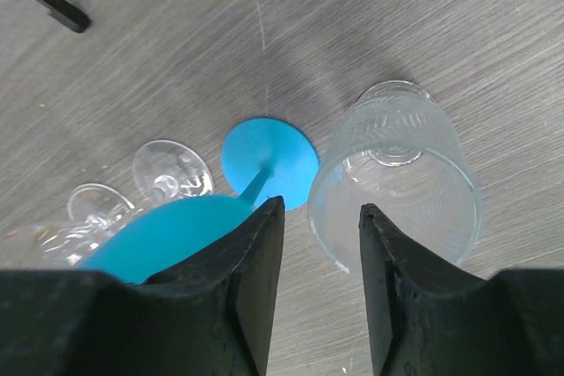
**Question:** How far ahead of your fingertips is the black tripod at <66, 12>, counting only the way the gripper faces?
**Answer:** Around 15 centimetres

**Question:** Does the black tripod at <66, 12> appear on the left or right relative to the tool tip?
**Answer:** Left

